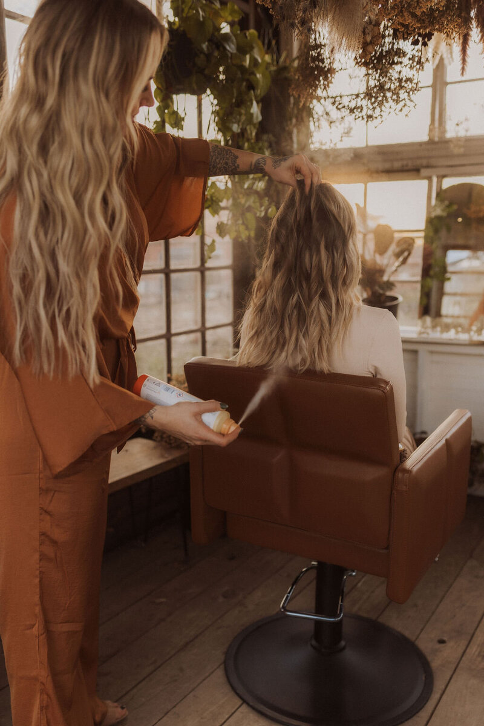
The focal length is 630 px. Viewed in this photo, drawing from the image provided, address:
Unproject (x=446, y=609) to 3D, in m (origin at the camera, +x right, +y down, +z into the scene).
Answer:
(0.72, 0.86, 2.22)

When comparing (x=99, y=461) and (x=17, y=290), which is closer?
(x=17, y=290)

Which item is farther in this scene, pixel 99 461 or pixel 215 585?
pixel 215 585

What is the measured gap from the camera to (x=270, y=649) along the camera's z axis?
198 centimetres

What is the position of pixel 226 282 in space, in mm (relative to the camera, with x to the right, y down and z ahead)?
(-78, -407, 3223)

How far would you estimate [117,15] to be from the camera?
3.65ft

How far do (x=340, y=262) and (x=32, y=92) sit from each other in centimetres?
83

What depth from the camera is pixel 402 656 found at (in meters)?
1.95

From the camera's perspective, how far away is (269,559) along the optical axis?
8.43 feet

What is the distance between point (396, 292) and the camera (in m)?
3.23

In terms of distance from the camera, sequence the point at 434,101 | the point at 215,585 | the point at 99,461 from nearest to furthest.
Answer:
the point at 99,461
the point at 215,585
the point at 434,101

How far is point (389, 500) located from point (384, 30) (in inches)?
56.5

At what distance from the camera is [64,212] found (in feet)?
3.61

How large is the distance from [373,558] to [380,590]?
0.88 meters

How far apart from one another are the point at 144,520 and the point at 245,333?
135cm

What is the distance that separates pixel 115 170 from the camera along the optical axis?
1.15 metres

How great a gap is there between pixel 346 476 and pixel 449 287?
186 cm

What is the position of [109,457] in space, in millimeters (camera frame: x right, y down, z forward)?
(-295, 209, 1411)

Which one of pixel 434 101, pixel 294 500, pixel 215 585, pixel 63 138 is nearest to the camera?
pixel 63 138

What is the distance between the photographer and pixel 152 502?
2852 millimetres

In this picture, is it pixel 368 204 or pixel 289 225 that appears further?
pixel 368 204

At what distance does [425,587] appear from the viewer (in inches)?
93.0

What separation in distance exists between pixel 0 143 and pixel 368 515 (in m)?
1.12
